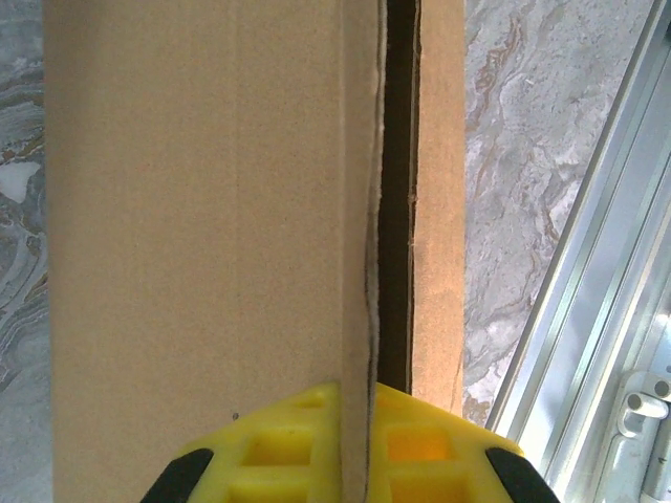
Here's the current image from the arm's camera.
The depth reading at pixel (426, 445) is 0.070 m.
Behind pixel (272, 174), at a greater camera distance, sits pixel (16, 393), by 0.095 m.
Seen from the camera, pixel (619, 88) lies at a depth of 0.262 m.
